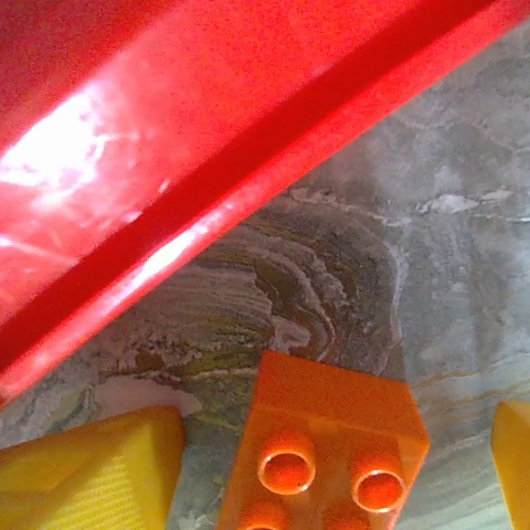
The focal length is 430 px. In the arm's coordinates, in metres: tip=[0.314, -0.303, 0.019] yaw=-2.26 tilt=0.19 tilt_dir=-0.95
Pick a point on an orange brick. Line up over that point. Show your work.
Orange brick: at (335, 447)
Where the gripper would land: (334, 428)
Gap right in the picture: about -0.001 m
Gap up in the picture: about 0.009 m (measured in the arm's xy plane; from this camera angle, the point appears below the landing spot)
Picture right, in the arm's axes = (cos(yaw), sin(yaw)) = (cos(-2.26), sin(-2.26)) = (-0.636, -0.772)
Picture up, in the arm's axes = (-sin(yaw), cos(yaw)) = (0.772, -0.636)
Move = gap right * picture right + gap up * picture up = -0.001 * (-0.636, -0.772) + 0.009 * (0.772, -0.636) = (0.008, -0.005) m
Goal = tip + move = (0.314, -0.303) + (0.008, -0.005) = (0.322, -0.308) m
Distance to move = sqrt(0.008^2 + (-0.005)^2) = 0.009 m
Already lined up (within 0.02 m)? 0.009 < 0.02, so yes
